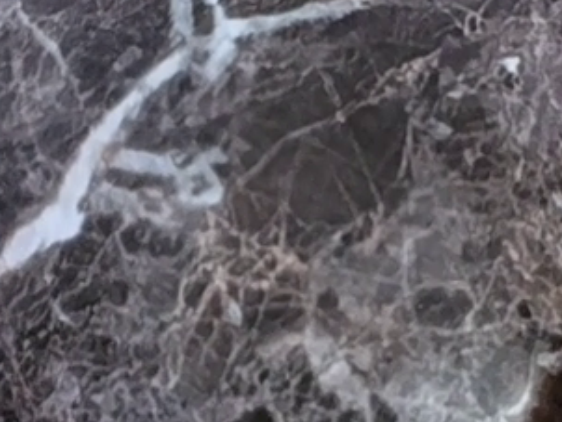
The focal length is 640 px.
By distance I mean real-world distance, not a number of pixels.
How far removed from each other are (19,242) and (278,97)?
54mm

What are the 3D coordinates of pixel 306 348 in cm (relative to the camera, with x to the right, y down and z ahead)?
(0.4, 2.3, 10.7)

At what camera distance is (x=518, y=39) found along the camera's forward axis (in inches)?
4.87

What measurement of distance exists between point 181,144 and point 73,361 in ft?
0.14

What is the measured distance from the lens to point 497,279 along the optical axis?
0.11m

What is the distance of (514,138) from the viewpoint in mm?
119

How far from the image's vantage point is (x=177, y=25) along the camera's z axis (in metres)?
0.12

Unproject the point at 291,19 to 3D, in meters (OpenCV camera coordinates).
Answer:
(0.002, -0.037, 0.120)

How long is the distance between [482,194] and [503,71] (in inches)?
1.06

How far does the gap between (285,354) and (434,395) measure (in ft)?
0.09

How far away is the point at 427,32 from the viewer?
0.12m

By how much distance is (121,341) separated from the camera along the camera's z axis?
0.10m

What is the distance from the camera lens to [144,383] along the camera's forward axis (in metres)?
0.10

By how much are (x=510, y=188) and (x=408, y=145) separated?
22mm

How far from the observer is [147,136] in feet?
0.37

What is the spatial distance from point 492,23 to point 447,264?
0.05 metres

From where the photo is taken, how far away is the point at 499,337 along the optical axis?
0.361 feet

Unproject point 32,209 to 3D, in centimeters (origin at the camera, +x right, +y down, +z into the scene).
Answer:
(-4.4, 0.0, 10.8)
